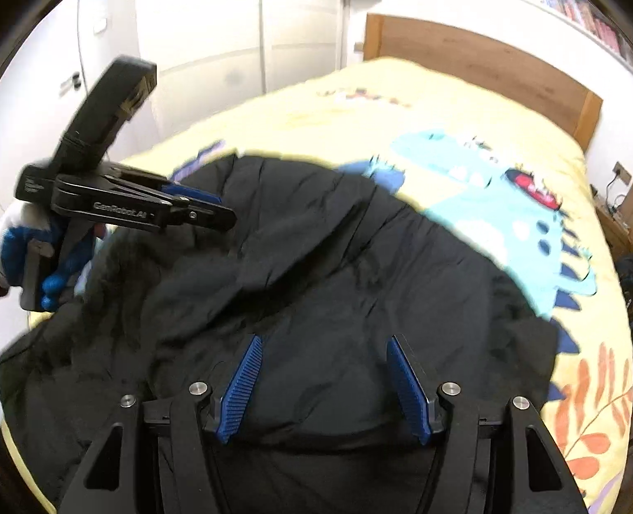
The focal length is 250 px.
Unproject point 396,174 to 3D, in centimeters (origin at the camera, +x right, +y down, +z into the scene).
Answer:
(15.0, -15.8, 44.8)

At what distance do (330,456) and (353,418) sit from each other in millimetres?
30

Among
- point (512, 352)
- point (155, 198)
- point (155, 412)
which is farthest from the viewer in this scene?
point (155, 198)

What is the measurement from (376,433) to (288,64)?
1673mm

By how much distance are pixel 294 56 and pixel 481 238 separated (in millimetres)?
1516

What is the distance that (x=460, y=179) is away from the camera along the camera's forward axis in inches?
17.56

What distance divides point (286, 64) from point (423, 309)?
62.60 inches

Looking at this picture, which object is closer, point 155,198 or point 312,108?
point 155,198

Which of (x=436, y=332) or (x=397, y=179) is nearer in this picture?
(x=436, y=332)

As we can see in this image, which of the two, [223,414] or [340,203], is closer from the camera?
[223,414]

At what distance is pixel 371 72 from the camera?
3.486 feet

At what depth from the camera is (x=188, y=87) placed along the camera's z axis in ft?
2.853

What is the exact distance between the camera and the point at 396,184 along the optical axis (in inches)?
16.79

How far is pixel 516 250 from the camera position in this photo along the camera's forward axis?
0.324 m

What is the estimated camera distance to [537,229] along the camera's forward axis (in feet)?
1.175

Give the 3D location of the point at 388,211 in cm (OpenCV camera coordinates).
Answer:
(6.2, -4.0, 21.2)

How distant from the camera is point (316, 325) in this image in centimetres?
16.0

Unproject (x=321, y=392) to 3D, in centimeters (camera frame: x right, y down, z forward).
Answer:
(0.2, 7.5, 12.7)

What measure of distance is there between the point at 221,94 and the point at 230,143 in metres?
0.769

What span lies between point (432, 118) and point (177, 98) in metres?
1.055

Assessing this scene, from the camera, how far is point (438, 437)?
0.056m

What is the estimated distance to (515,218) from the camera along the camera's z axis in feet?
1.229

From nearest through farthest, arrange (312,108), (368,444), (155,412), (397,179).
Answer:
(155,412), (368,444), (397,179), (312,108)
